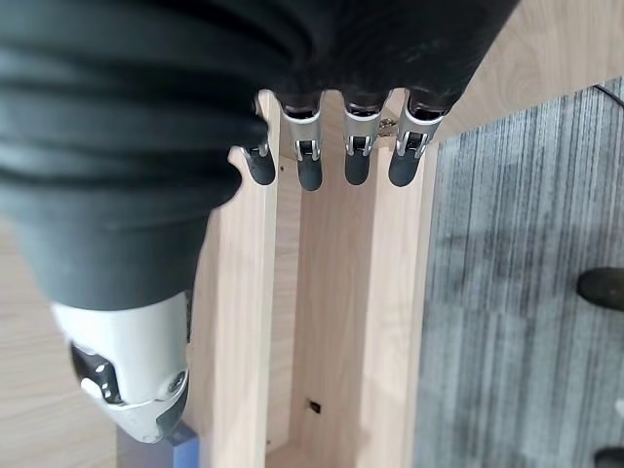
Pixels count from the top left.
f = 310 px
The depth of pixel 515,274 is 579 millimeters.
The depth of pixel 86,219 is 46 millimeters.
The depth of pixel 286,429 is 826 millimeters.
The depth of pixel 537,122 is 557 millimeters.
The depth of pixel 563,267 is 532 millimeters.
